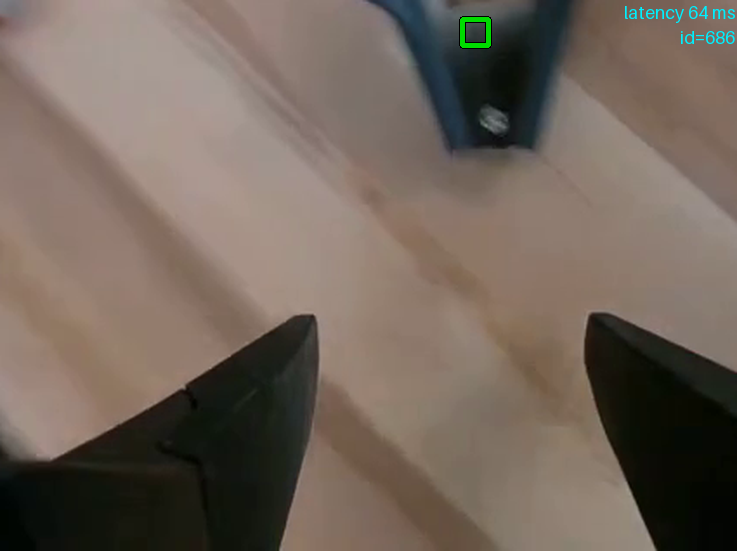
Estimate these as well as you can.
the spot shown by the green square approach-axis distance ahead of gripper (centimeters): 1.0
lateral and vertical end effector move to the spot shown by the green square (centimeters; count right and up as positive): 0.1, 5.5
